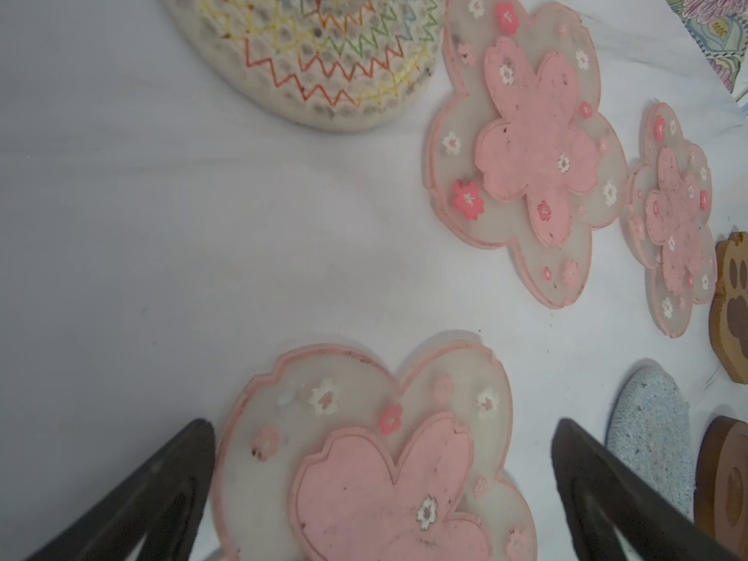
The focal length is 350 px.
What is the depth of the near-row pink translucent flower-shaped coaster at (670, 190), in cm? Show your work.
Actual size ≈ 15.7 cm
Edges: (662, 103), (675, 337)
Apparent size = √((675 - 662)² + (337 - 103)²) = 234 px
Distance = focal length × actual size / apparent size = 350 × 15.7 / 234 = 23.5 cm
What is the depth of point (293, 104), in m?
0.112
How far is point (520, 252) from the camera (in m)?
0.167
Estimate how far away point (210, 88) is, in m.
0.103
